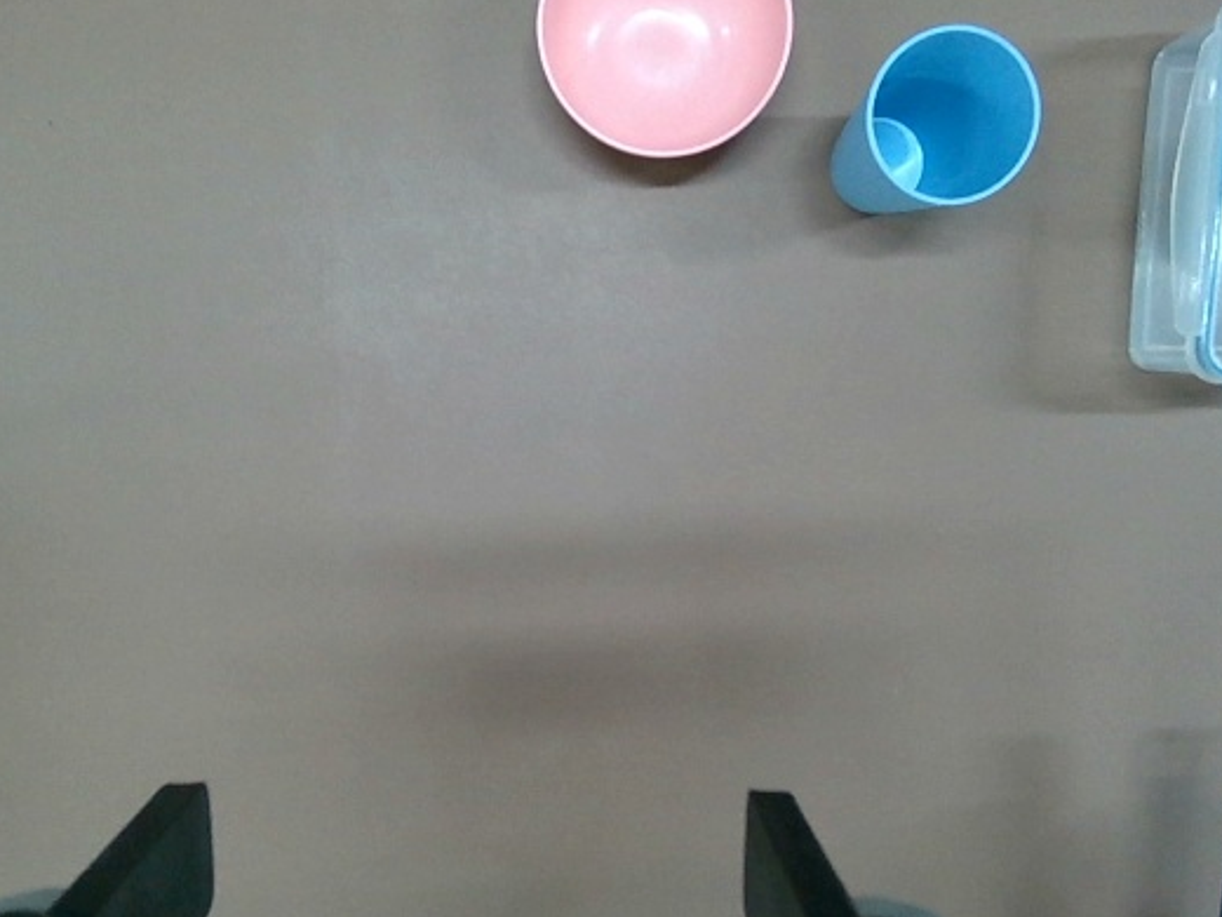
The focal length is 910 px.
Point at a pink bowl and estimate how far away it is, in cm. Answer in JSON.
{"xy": [663, 22], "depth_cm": 51.7}
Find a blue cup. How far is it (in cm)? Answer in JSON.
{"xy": [945, 128], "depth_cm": 50.1}
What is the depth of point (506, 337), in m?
0.550
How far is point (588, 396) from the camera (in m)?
0.553
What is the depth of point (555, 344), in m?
0.550
